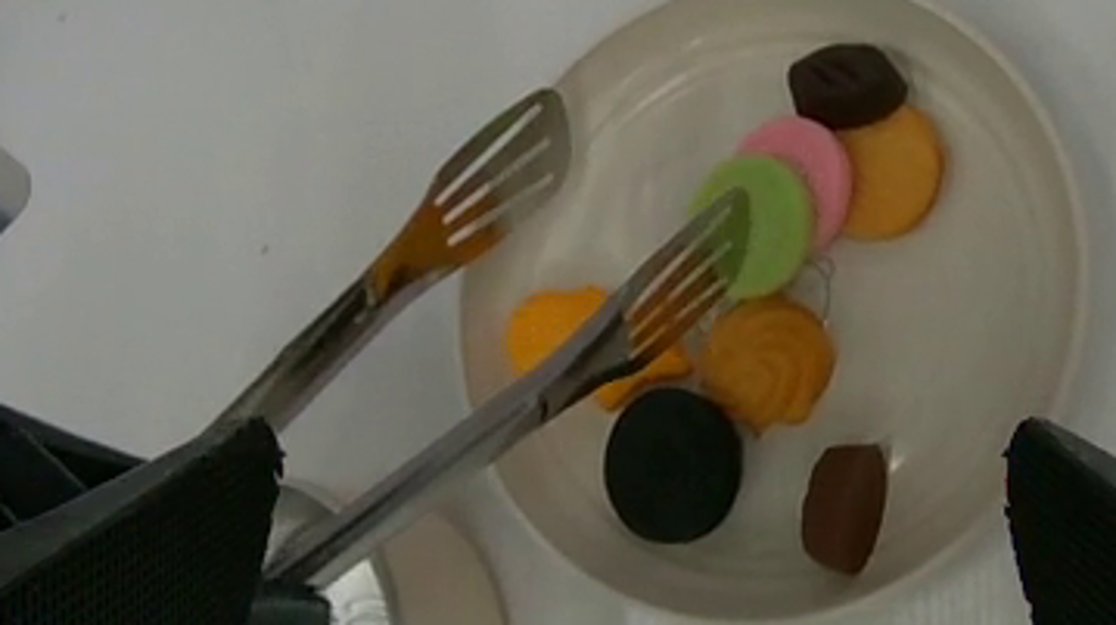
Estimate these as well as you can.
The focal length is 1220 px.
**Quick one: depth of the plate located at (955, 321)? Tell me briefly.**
35.4 centimeters from the camera.

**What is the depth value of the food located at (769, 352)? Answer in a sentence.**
The depth is 36.3 centimeters.

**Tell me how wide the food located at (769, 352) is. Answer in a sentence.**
It measures about 3.8 centimeters.

